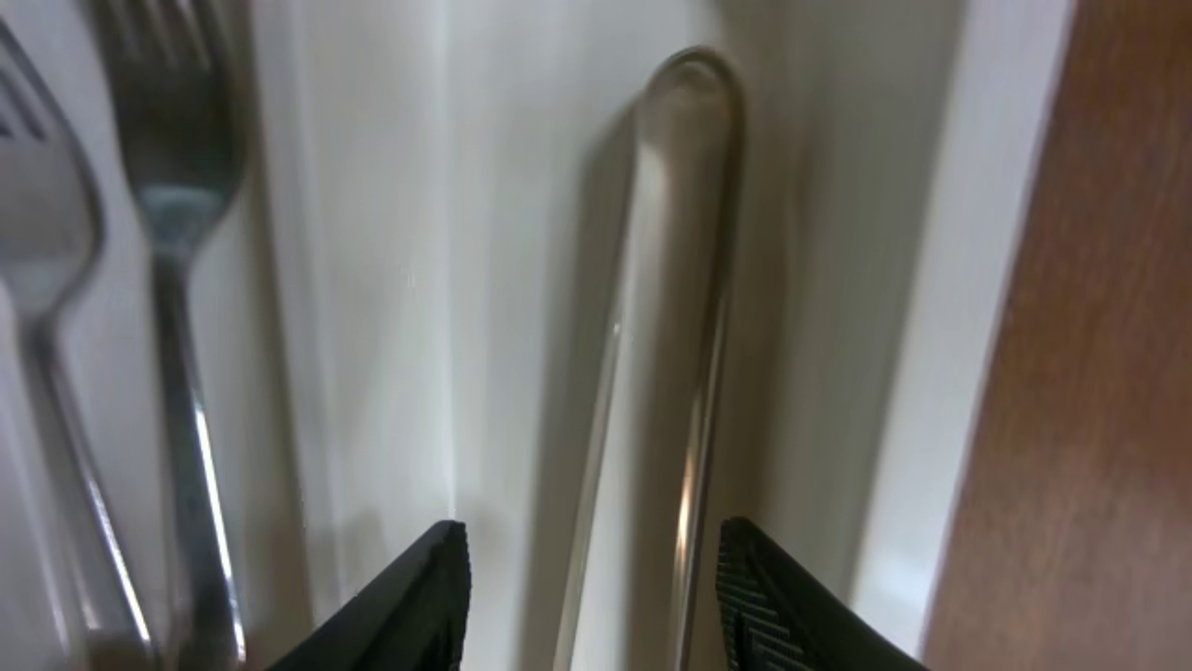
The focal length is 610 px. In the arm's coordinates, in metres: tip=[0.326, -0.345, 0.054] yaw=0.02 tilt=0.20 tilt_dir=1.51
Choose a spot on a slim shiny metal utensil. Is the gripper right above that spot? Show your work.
Slim shiny metal utensil: at (51, 230)
Spot straight below the gripper: (590, 414)
Offset right in the image ≈ -0.119 m
Offset up in the image ≈ 0.044 m
Image right, in the arm's axes = (cos(yaw), sin(yaw)) = (cos(0.02), sin(0.02)) = (1.000, 0.020)
Image up, in the arm's axes = (-sin(yaw), cos(yaw)) = (-0.020, 1.000)
Move = offset right * image right + offset up * image up = -0.119 * (1.000, 0.020) + 0.044 * (-0.020, 1.000) = (-0.120, 0.042) m
New position = tip + move = (0.326, -0.345) + (-0.120, 0.042) = (0.206, -0.303) m
Length of the move = sqrt((-0.120)^2 + 0.042^2) = 0.127 m
Lined up (within 0.02 m)? 0.127 >= 0.02, so no
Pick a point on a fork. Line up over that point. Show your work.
Fork: at (159, 34)
Spot straight below the gripper: (590, 414)
Offset right in the image ≈ -0.089 m
Offset up in the image ≈ 0.085 m
Image right, in the arm's axes = (cos(yaw), sin(yaw)) = (cos(0.02), sin(0.02)) = (1.000, 0.020)
Image up, in the arm's axes = (-sin(yaw), cos(yaw)) = (-0.020, 1.000)
Move = offset right * image right + offset up * image up = -0.089 * (1.000, 0.020) + 0.085 * (-0.020, 1.000) = (-0.091, 0.083) m
New position = tip + move = (0.326, -0.345) + (-0.091, 0.083) = (0.235, -0.262) m
Length of the move = sqrt((-0.091)^2 + 0.083^2) = 0.123 m
Lined up before the move (within 0.02 m)? 0.123 >= 0.02, so no
